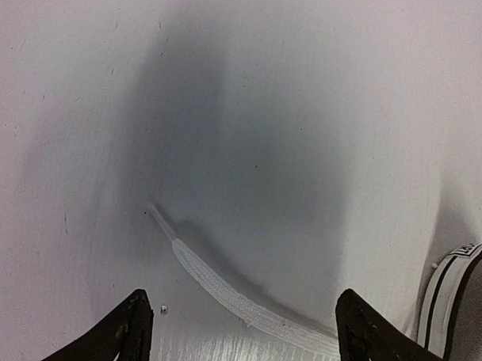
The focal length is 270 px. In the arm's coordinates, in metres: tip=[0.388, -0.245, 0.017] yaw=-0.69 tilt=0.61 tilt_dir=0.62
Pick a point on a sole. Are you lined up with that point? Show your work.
Sole: pixel (449, 278)
Going straight down, the gripper lands at: (240, 288)
Offset right in the image ≈ 0.112 m
Offset up in the image ≈ -0.006 m, ignoring height (the point only appears above the landing spot because of the viewpoint)
Image right, in the arm's axes = (cos(yaw), sin(yaw)) = (cos(-0.69), sin(-0.69)) = (0.771, -0.637)
Image up, in the arm's axes = (-sin(yaw), cos(yaw)) = (0.637, 0.771)
Move = offset right × image right + offset up × image up = 0.112 × (0.771, -0.637) + (-0.006) × (0.637, 0.771) = (0.083, -0.076) m
Target = tip + move = (0.388, -0.245) + (0.083, -0.076) = (0.471, -0.321) m
Length of the move = √(0.083² + (-0.076)²) = 0.113 m
Lined up (within 0.02 m)? 0.113 ≥ 0.02, so no
